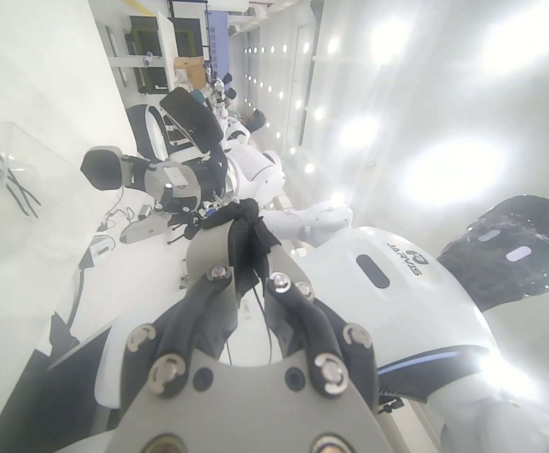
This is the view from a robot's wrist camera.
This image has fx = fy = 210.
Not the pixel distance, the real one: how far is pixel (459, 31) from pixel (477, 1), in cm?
29.4 cm.
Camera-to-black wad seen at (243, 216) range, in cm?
13.1 cm.
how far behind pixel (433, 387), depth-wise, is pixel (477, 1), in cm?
271.3 cm.
